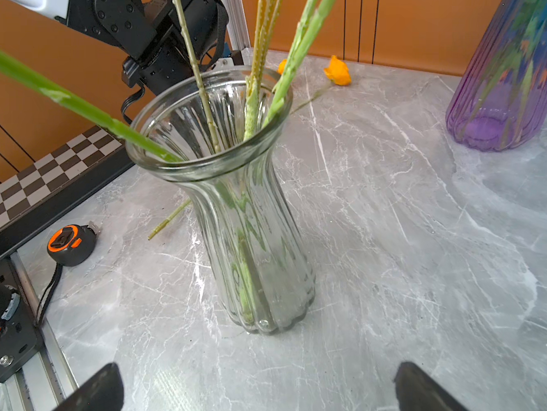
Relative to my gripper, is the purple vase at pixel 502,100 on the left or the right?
Right
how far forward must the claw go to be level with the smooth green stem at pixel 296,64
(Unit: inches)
2.7in
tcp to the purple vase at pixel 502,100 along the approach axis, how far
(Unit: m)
0.298m
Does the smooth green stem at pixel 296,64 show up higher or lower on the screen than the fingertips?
Higher
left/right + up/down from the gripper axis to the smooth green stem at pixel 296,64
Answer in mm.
Right 18mm / up 89mm
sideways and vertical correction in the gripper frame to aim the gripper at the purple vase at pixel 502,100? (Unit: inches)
Right 12.0in / up 2.2in
